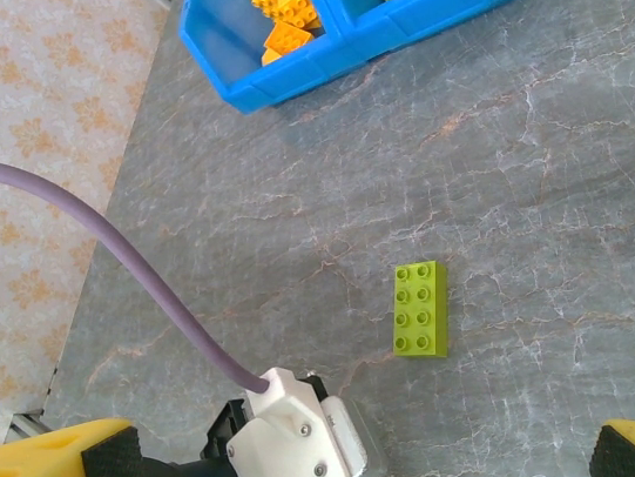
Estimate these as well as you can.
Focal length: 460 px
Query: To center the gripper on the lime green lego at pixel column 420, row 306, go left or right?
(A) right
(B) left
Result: A
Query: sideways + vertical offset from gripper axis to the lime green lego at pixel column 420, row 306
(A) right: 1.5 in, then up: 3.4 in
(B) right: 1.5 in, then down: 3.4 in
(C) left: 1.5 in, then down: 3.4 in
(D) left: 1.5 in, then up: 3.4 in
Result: B
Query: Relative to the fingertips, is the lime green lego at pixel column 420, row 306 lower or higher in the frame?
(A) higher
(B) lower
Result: A
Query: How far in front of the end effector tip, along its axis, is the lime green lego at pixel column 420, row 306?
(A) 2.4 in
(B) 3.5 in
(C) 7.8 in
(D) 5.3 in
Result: C
